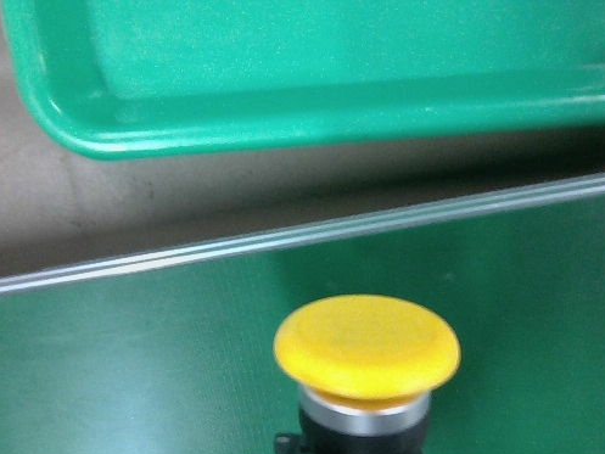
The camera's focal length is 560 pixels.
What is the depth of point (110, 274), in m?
0.171
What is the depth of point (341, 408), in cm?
12.8
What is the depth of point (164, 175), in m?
0.228
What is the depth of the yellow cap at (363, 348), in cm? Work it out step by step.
Actual size: about 4.5 cm
Opposite edges: (274, 348), (459, 348)
Size in the image = 459 - 274 = 185 px
Depth = focal length * actual size / size in the image = 560 * 4.5 / 185 = 13.6 cm
